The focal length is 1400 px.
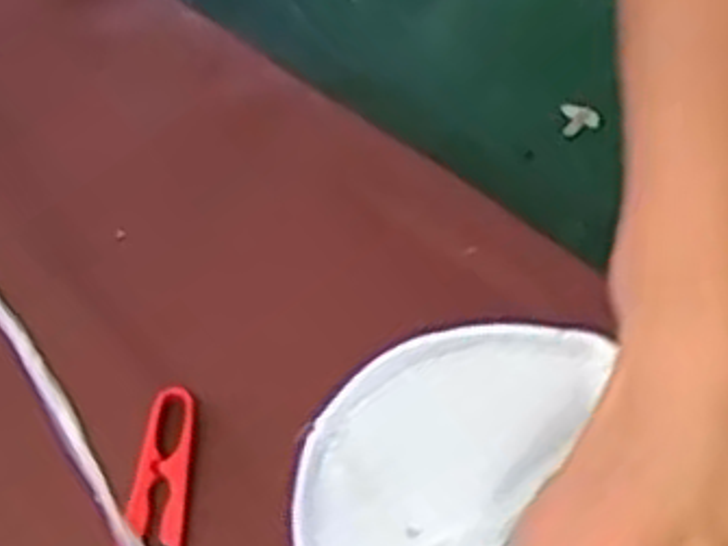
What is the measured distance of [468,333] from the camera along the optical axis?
1.431 feet

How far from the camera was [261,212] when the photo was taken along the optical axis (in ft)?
2.095

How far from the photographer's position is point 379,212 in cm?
64.3

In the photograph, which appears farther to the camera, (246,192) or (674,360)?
(246,192)

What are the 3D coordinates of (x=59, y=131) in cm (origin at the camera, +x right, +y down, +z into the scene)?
(-13.8, -6.4, 62.6)

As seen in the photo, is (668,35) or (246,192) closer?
(668,35)

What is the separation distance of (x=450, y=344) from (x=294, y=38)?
1.232m

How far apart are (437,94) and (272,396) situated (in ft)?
3.352

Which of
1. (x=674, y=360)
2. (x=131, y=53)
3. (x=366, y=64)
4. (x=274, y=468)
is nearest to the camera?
(x=674, y=360)

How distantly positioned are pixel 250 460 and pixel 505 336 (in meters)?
0.194

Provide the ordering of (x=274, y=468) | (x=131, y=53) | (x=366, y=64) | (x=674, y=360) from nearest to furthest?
1. (x=674, y=360)
2. (x=274, y=468)
3. (x=131, y=53)
4. (x=366, y=64)

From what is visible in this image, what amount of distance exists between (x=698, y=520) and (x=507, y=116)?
1.245 m

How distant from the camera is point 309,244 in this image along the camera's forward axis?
25.04 inches

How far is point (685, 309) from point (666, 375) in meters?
0.018

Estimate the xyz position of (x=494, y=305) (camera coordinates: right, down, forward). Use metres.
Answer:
(0.057, 0.014, 0.626)

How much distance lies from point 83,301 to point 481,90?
104.4 cm

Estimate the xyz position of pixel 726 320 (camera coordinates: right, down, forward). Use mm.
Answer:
(92, 12, 362)

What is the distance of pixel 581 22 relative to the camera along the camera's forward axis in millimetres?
1614

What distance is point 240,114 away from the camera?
0.655 meters

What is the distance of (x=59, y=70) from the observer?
0.648 metres

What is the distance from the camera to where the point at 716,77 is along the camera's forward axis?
372 mm

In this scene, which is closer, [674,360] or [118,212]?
[674,360]

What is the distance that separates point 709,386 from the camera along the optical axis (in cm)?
35.9
